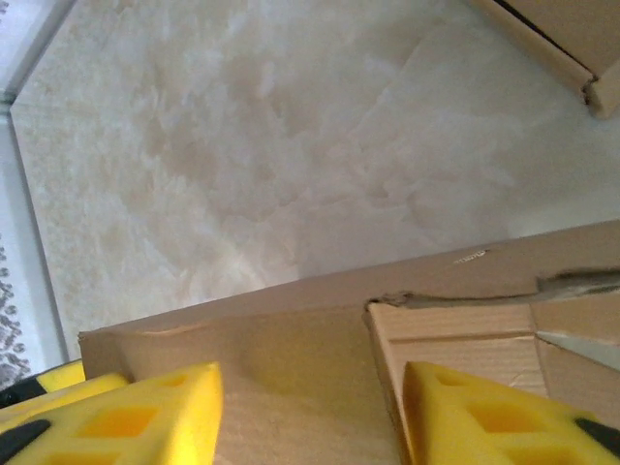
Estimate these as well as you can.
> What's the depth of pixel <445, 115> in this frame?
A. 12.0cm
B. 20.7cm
B.
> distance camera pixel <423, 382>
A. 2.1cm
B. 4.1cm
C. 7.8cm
C.
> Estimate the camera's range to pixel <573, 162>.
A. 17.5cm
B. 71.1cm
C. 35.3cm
A.
